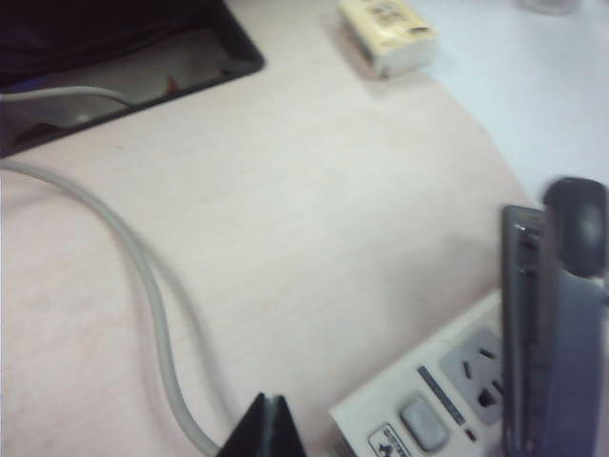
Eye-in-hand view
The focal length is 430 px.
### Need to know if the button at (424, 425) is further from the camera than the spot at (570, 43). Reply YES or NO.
NO

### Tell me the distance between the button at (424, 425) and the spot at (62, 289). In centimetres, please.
approx. 21.7 cm

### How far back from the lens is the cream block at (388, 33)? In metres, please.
approx. 0.341 m

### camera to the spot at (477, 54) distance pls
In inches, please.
approx. 14.7 in

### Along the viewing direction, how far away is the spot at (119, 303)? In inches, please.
approx. 10.1 in

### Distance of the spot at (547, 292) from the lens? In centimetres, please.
approx. 18.9 cm

